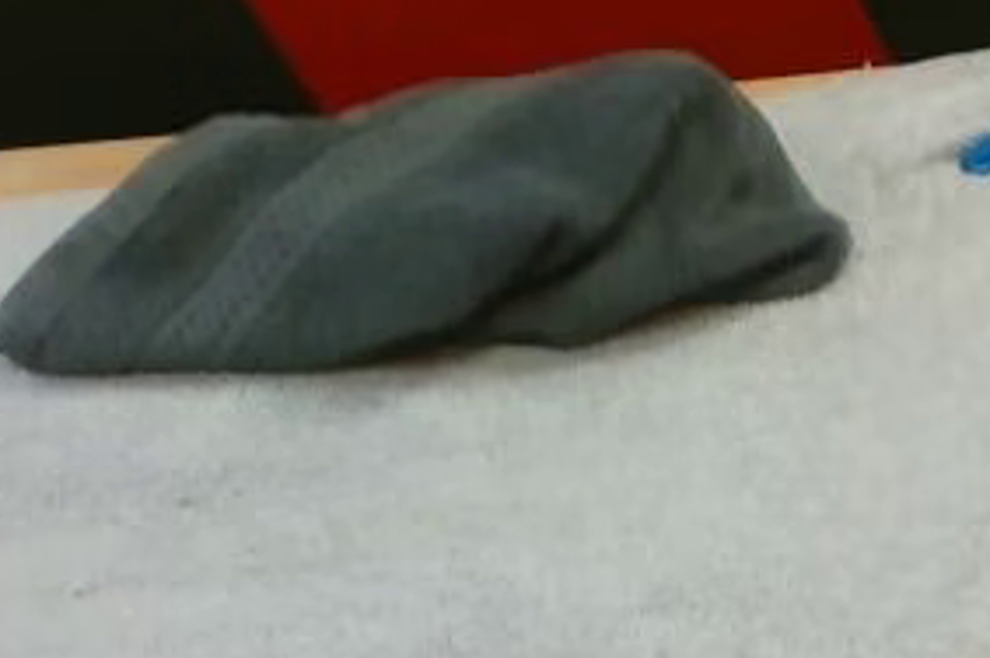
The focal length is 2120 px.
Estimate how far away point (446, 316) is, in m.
0.682
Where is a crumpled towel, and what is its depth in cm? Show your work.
Pixel: (432, 211)
Endpoints: (8, 291), (797, 171)
Apparent size = sqrt((797 - 8)^2 + (291 - 171)^2) = 798 px
Physical size: about 26.7 cm
Distance from the camera = focal length * physical size / apparent size = 2120 * 26.7 / 798 = 70.9 cm
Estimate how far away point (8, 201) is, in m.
0.801
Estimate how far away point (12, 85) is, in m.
1.028
